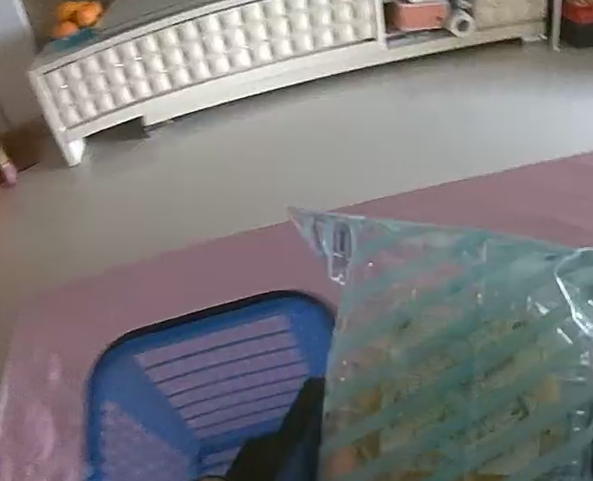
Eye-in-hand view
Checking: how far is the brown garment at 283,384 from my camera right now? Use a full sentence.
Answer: I can't find the brown garment in this picture.
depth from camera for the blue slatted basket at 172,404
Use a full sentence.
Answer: The distance from the camera to the blue slatted basket at 172,404 comes out to 38.5 centimeters.
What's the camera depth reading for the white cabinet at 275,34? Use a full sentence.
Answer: The white cabinet at 275,34 has a depth from the camera of 154.2 centimeters.
